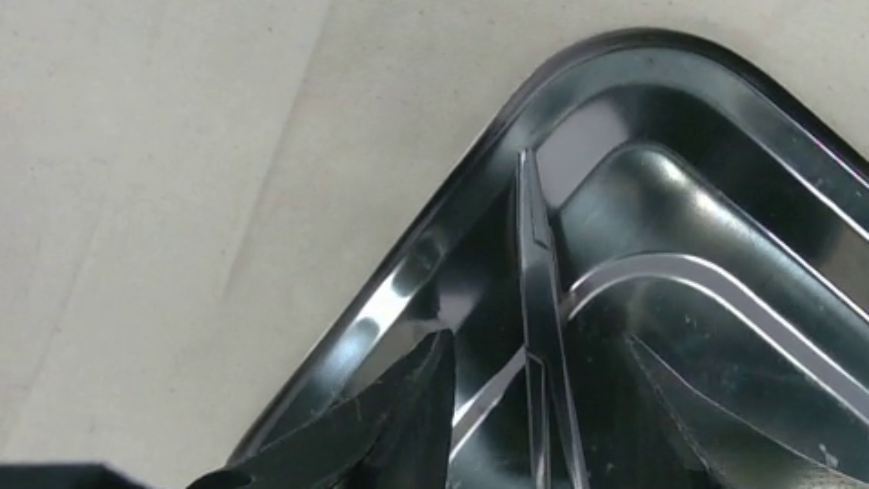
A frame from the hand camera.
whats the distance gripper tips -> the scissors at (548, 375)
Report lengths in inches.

0.5

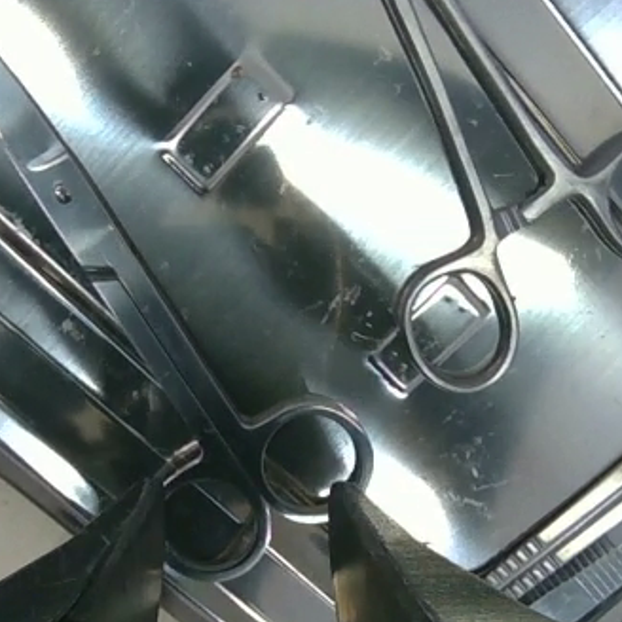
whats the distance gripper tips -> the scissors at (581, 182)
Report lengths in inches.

3.6

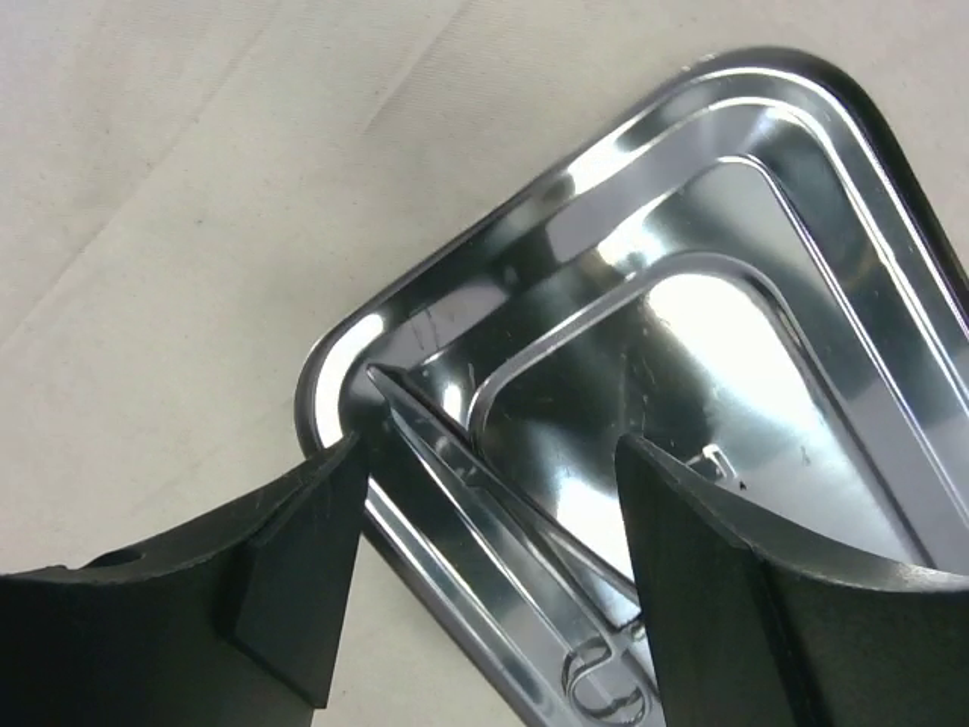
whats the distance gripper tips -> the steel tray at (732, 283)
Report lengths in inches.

2.9

